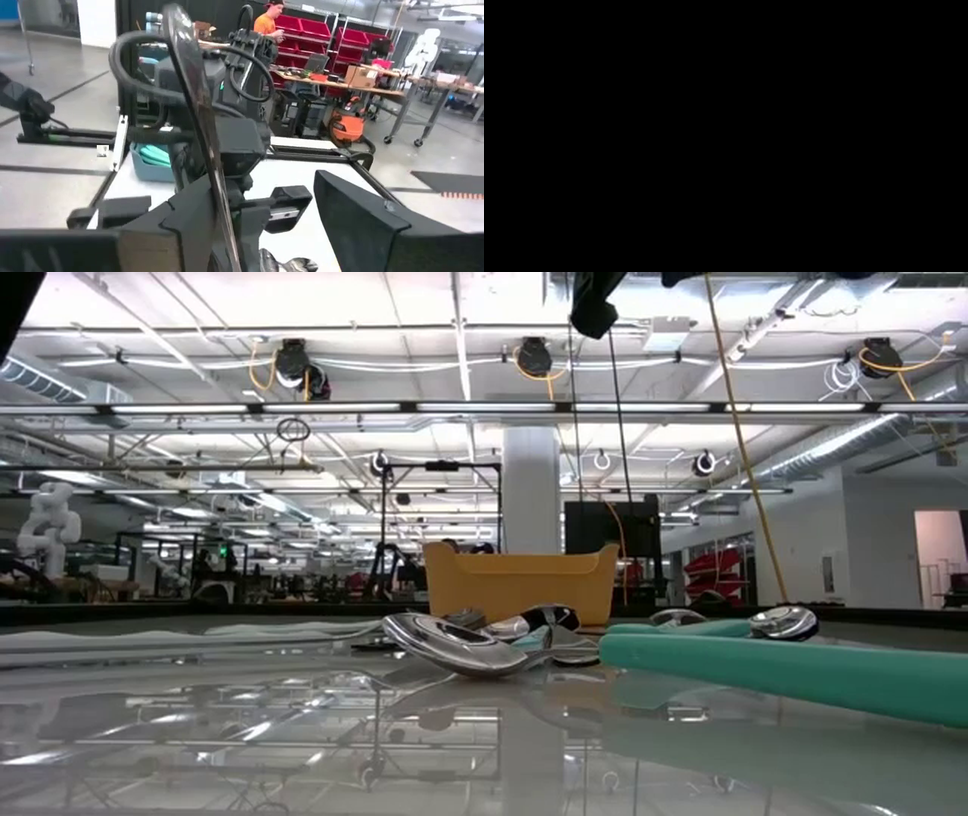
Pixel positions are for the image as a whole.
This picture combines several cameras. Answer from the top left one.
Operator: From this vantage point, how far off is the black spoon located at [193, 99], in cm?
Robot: 7.6
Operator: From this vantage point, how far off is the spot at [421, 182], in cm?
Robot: 260.5
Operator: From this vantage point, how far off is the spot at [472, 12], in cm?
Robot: 429.7
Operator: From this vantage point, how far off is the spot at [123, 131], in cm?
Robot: 64.1
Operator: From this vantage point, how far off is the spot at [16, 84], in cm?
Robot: 57.4
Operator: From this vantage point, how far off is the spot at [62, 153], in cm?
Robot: 203.7
